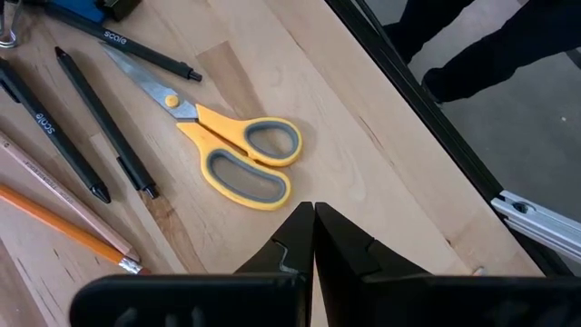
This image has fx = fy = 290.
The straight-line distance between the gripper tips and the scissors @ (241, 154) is 13.2 cm.
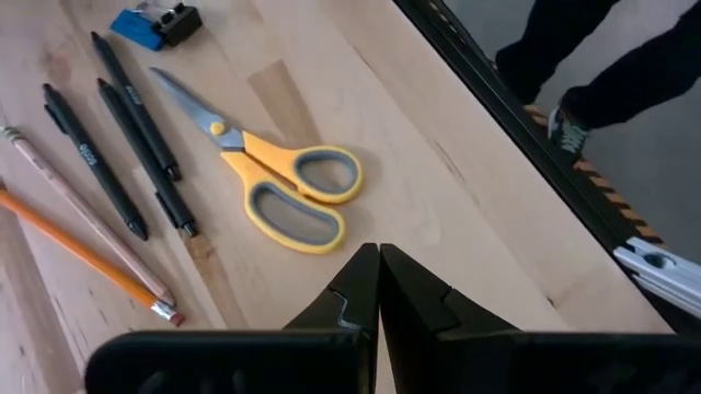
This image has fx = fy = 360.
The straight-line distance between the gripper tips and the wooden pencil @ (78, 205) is 23.4 cm.
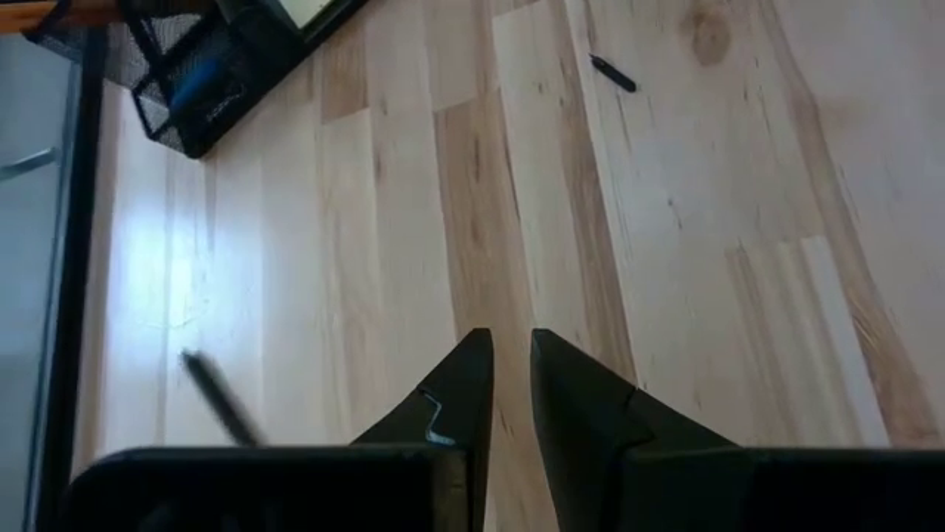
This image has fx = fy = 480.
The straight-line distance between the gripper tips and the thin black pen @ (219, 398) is 27.3 cm.
